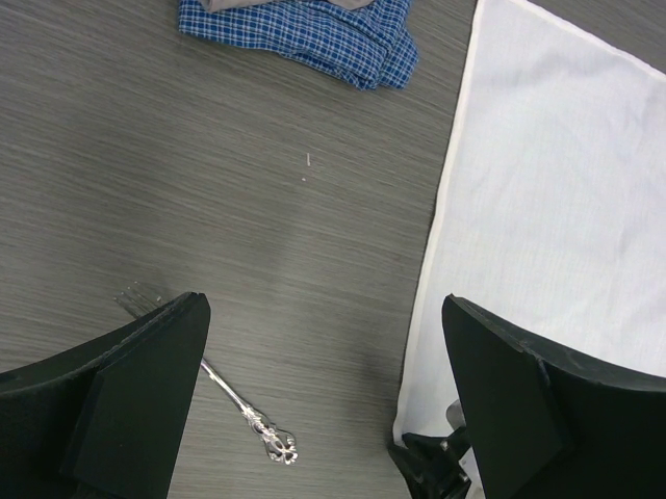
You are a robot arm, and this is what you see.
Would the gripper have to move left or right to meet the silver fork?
Left
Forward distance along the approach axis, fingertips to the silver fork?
90 mm
